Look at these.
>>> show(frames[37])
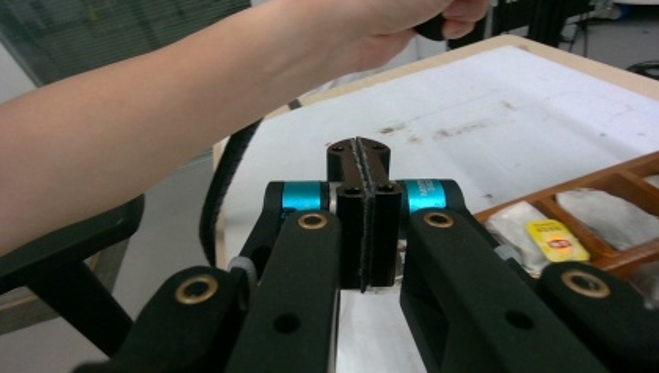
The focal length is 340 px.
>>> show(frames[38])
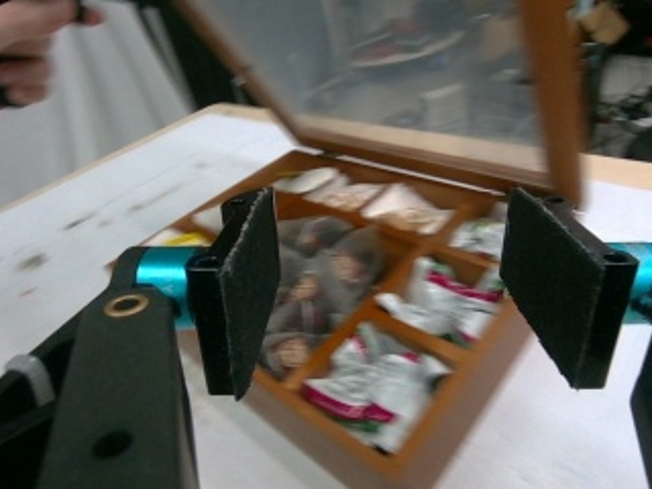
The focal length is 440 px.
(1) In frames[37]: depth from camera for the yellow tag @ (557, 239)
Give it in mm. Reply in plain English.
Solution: Looking through the camera, the yellow tag @ (557, 239) is about 217 mm away.
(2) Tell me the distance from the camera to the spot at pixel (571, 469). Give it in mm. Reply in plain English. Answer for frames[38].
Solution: Looking through the camera, the spot at pixel (571, 469) is about 196 mm away.
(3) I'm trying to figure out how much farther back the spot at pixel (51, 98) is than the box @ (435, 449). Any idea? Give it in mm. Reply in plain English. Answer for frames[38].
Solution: The range offset of the spot at pixel (51, 98) beyond the box @ (435, 449) is 1542 mm.
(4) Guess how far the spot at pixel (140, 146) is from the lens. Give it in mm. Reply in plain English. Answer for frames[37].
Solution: From the look of it, the spot at pixel (140, 146) is 215 mm from the camera.
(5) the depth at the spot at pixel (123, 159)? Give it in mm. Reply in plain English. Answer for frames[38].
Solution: The camera is separated from the spot at pixel (123, 159) by 653 mm.
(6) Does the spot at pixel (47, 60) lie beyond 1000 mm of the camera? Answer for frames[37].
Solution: yes
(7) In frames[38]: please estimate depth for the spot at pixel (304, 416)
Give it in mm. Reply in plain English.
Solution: The range from the camera to the spot at pixel (304, 416) is 195 mm.
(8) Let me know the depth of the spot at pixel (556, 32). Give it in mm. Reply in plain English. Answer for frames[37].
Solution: The camera's distance to the spot at pixel (556, 32) comes out to 1244 mm.
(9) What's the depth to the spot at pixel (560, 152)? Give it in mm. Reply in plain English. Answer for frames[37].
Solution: The spot at pixel (560, 152) is at a depth of 350 mm.
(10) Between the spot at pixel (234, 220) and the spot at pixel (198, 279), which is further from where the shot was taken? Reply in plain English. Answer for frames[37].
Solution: Of the two, the spot at pixel (198, 279) and the spot at pixel (234, 220), the farther is the spot at pixel (234, 220).
